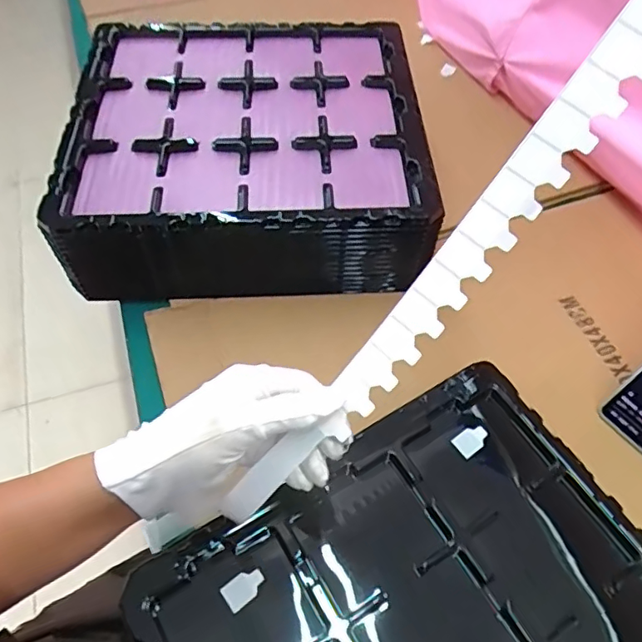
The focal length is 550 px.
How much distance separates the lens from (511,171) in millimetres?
291

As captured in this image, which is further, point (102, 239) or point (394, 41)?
point (394, 41)

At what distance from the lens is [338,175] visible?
1.877ft

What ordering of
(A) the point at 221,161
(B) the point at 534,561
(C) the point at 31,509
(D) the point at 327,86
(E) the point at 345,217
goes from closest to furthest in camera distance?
(C) the point at 31,509 < (B) the point at 534,561 < (E) the point at 345,217 < (A) the point at 221,161 < (D) the point at 327,86

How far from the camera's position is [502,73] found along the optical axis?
772 mm

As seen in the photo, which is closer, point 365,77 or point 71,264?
point 71,264

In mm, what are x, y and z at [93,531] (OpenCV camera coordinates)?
(-139, 129, 338)

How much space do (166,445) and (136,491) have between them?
0.106 feet

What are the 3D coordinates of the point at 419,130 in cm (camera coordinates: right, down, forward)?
(10.8, -20.9, 60.9)

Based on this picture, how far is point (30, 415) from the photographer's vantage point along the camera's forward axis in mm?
1364

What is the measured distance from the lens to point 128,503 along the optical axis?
0.327 metres

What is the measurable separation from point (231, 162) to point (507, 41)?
1.409ft

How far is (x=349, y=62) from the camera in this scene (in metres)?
0.668

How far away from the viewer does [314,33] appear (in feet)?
2.293

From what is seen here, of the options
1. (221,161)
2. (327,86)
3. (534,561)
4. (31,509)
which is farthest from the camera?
(327,86)

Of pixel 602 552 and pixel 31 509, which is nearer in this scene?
pixel 31 509

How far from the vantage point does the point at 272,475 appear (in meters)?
0.340

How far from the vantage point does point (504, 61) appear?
0.755 m

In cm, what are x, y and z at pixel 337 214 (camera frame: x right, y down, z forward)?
(1.5, -10.0, 52.4)

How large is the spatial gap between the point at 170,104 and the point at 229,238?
0.211m

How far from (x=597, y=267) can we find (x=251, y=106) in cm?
42.9

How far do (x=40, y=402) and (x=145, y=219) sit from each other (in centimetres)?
104.1

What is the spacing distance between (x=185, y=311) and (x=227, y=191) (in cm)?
14.1
